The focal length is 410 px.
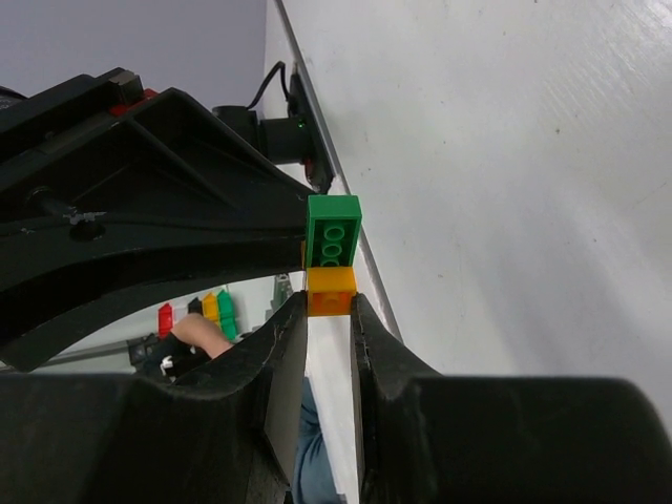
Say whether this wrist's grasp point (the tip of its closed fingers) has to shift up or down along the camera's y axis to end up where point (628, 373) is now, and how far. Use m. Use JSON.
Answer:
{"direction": "down", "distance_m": 0.032}

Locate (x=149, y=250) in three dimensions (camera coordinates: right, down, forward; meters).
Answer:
(-0.063, 0.000, 0.133)

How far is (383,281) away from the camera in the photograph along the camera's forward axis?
41.4 centimetres

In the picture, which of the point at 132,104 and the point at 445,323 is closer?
the point at 132,104

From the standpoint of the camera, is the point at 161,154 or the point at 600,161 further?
the point at 600,161

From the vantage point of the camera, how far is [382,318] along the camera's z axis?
416mm

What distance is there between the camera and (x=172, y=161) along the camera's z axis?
14.4 centimetres

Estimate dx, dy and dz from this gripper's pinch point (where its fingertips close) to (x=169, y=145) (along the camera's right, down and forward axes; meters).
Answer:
(-0.062, -0.058, 0.008)

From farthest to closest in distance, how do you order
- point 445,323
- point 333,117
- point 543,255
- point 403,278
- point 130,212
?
1. point 333,117
2. point 403,278
3. point 445,323
4. point 543,255
5. point 130,212

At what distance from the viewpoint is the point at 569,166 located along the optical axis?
180 mm

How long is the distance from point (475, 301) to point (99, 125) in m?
0.224

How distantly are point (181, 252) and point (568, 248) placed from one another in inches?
6.50

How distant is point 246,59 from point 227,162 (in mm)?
718

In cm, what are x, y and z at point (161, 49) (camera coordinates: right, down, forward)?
(-32.1, -35.1, 71.6)

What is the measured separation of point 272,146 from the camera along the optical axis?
534mm

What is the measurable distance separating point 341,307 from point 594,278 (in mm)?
121

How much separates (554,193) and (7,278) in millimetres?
210

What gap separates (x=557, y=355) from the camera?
0.674 feet

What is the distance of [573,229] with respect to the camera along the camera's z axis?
7.23 inches

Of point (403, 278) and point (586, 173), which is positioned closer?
point (586, 173)

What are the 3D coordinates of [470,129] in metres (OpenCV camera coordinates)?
(0.074, -0.070, 0.241)

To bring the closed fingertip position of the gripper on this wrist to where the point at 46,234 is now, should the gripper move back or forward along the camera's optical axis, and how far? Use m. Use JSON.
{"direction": "back", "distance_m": 0.031}

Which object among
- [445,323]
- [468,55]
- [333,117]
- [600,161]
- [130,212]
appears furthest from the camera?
[333,117]

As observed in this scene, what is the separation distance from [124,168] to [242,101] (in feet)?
2.554

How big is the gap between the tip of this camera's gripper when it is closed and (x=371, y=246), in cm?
28.6

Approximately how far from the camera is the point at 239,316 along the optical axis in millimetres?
2374

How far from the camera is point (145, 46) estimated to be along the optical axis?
2.307 ft
